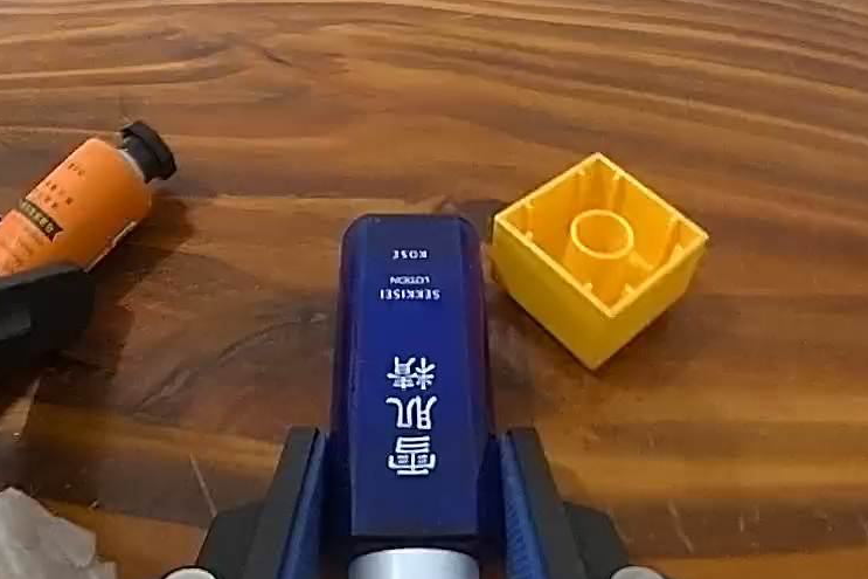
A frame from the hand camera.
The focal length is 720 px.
The width of the yellow toy block at 595,253 is 3.5 centimetres.
In this image, the depth of the yellow toy block at 595,253 is roughly 13.2 centimetres.
